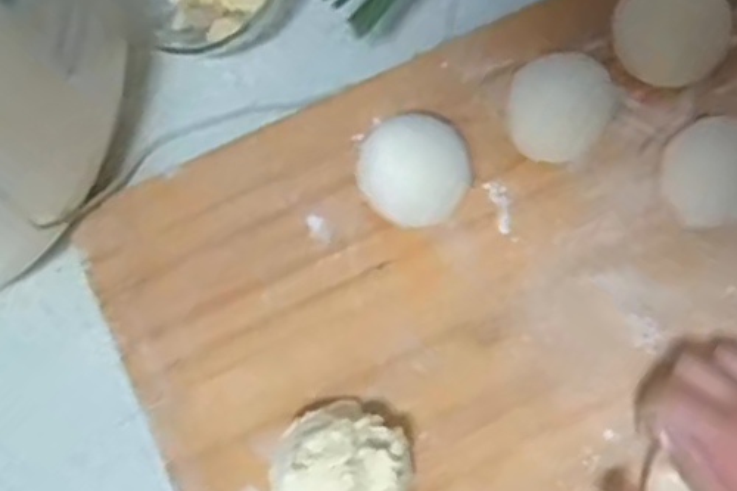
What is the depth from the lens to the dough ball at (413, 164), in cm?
48.8
